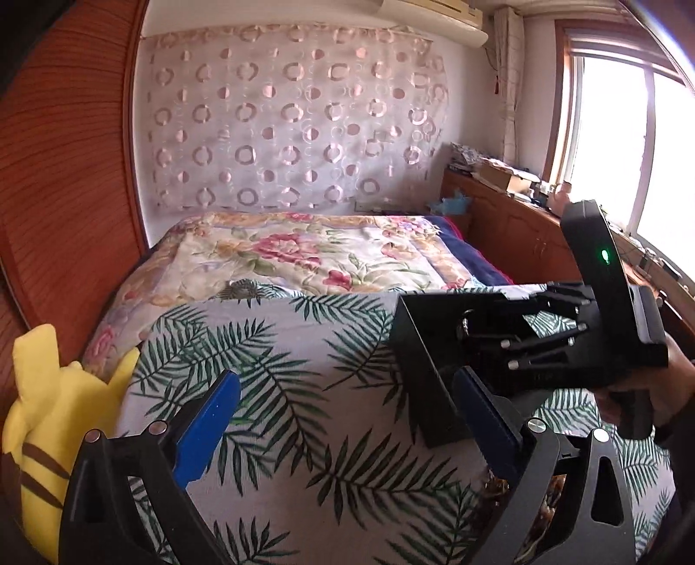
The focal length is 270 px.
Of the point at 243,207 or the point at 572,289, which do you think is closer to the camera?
the point at 572,289

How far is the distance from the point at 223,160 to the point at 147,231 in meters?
0.882

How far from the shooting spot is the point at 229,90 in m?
1.310

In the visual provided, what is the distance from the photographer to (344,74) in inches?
56.28

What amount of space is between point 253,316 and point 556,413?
35.5cm

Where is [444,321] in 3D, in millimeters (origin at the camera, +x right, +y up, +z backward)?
(101, -27, -266)

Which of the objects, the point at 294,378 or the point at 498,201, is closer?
the point at 294,378

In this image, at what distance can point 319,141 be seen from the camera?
67.74 inches

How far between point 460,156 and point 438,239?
1159mm

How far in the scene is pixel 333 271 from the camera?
921 mm

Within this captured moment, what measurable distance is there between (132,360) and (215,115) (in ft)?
5.844

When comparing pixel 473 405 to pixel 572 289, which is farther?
pixel 572 289

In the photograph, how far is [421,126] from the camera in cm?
174.7

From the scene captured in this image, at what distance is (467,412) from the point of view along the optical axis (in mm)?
93

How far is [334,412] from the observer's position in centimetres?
20.5

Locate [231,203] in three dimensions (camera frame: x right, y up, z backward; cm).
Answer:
(-88.2, 70.6, -182.5)

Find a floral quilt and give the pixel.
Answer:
(304, 257)

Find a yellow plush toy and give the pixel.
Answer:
(48, 435)

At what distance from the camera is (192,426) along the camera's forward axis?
0.225 feet
